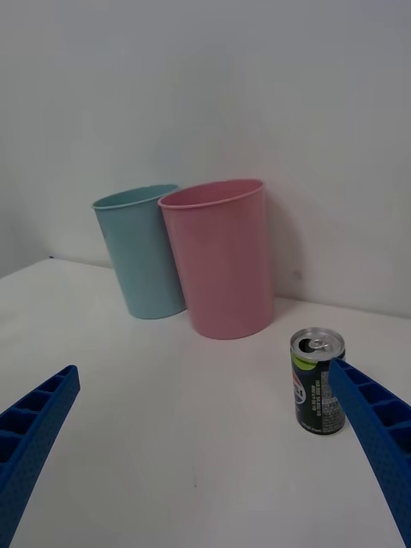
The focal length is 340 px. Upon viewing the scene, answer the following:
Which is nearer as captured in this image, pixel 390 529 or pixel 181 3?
pixel 390 529

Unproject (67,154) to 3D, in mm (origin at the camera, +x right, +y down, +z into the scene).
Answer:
(-334, -303, 830)

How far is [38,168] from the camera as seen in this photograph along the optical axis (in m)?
0.933

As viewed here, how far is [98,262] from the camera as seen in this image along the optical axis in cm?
95.8

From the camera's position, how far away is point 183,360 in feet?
1.662

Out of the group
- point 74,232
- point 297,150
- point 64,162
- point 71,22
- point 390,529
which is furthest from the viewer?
point 74,232

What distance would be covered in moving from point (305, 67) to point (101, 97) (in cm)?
42.3

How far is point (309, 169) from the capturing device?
0.500 metres

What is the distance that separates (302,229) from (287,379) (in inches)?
9.61

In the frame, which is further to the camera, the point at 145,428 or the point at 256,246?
the point at 256,246

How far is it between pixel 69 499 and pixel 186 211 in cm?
35.1

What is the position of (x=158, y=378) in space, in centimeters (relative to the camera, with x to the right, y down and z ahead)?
(-6.1, 14.6, 47.9)

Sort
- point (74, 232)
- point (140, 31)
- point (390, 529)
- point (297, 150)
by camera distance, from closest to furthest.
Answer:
point (390, 529) → point (297, 150) → point (140, 31) → point (74, 232)

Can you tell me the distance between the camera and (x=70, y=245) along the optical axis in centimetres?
101.0

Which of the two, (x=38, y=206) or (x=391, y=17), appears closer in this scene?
(x=391, y=17)

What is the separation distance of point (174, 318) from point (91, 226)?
42.4 centimetres

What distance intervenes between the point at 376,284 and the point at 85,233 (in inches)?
28.99

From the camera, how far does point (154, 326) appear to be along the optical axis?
0.613 metres

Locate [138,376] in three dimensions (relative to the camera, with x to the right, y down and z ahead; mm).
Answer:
(-93, 146, 493)

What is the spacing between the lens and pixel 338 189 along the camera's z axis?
19.19 inches

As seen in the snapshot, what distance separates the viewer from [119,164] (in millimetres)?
732

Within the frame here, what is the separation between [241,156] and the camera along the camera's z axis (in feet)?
1.814

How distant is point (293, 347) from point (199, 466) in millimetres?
156
